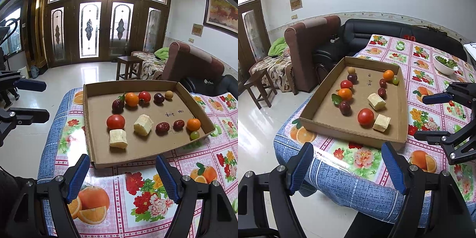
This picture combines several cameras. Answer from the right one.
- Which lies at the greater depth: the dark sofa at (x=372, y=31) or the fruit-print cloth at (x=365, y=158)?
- The dark sofa sits farther back.
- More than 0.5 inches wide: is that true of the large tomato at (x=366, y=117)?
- yep
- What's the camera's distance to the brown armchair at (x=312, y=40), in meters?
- I'd say 1.161 meters.
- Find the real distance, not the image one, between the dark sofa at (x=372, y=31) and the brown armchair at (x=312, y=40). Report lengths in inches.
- Around 29.8 inches.
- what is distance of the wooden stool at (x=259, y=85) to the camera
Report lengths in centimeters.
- It's about 119.0 centimeters away.
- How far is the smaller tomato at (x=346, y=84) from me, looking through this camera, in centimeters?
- The smaller tomato at (x=346, y=84) sits about 29.1 centimeters away.
